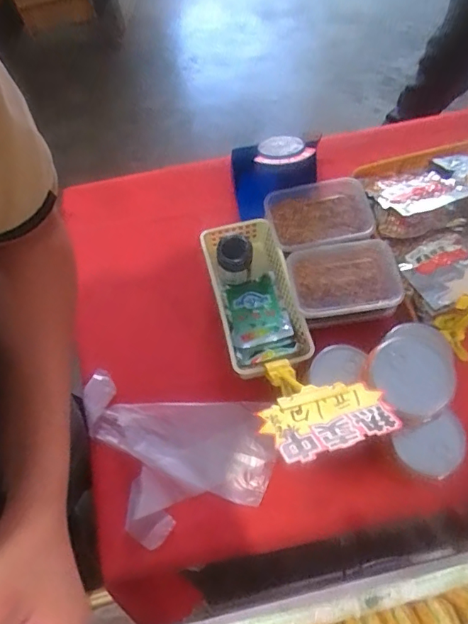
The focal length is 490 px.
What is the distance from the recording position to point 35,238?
0.441m

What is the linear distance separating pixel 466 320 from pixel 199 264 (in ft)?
1.479

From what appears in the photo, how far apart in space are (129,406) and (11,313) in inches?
15.64

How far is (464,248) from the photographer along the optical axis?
2.648 ft

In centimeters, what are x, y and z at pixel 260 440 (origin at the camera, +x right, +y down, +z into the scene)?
(4.1, 20.1, 76.6)

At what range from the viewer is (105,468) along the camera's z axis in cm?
76.1

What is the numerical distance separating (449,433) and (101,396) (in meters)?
0.527

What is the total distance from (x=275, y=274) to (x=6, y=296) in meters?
0.517

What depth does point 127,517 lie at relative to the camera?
72.6 cm

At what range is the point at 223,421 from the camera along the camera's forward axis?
0.785m

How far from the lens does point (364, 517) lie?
729 mm

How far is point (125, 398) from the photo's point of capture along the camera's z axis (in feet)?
2.614

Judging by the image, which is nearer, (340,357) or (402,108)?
(340,357)

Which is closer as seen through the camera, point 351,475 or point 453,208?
point 351,475

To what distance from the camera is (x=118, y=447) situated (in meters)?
0.770

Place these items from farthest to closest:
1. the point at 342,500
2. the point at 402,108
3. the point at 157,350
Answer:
the point at 402,108, the point at 157,350, the point at 342,500

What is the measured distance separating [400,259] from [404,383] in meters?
0.297

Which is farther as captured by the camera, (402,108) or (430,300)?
(402,108)

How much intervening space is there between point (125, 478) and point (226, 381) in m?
0.218

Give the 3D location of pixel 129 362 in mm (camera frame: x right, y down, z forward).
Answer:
(-175, 85, 821)

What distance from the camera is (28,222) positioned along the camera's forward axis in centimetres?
41.0

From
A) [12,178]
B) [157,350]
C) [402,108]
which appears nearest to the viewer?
[12,178]

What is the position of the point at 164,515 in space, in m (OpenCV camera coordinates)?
(-0.102, 0.301, 0.725)
